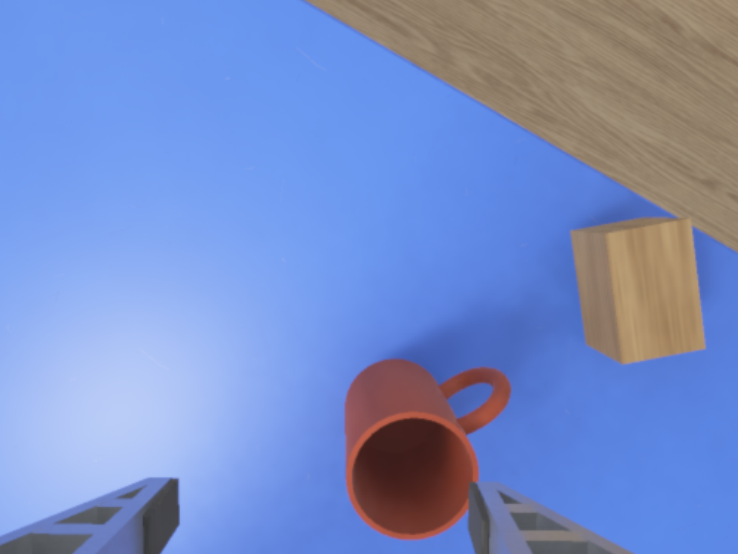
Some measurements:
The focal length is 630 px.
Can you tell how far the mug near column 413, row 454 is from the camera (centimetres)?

41.7 cm

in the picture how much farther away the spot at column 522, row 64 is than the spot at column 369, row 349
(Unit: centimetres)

90.5 cm

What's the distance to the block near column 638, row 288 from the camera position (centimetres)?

36.8 cm

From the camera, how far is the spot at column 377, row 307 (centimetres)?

41.9 cm

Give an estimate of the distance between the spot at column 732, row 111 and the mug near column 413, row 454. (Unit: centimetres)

129.1 cm

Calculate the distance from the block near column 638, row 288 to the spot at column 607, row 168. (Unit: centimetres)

107.8 cm

